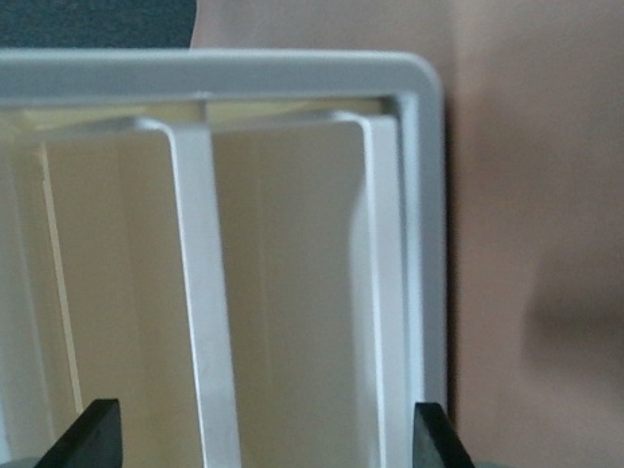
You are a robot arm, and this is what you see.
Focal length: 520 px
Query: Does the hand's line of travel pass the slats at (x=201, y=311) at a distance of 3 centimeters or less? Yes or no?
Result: No
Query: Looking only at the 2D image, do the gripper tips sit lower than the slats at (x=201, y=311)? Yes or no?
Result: Yes
